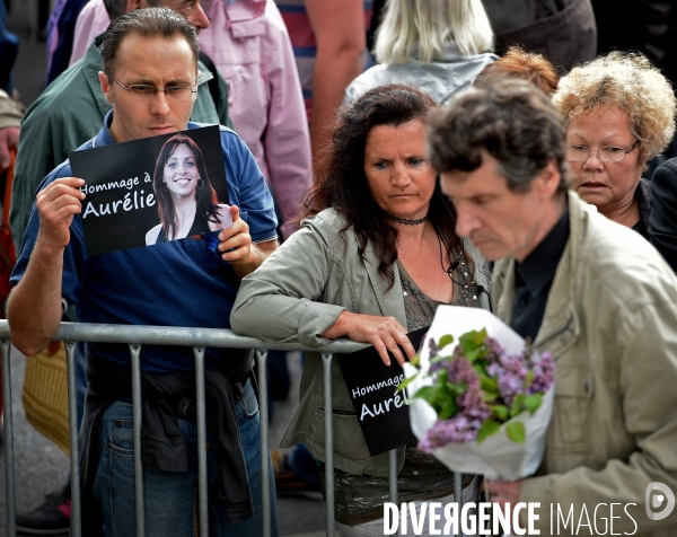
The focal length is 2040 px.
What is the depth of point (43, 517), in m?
9.570
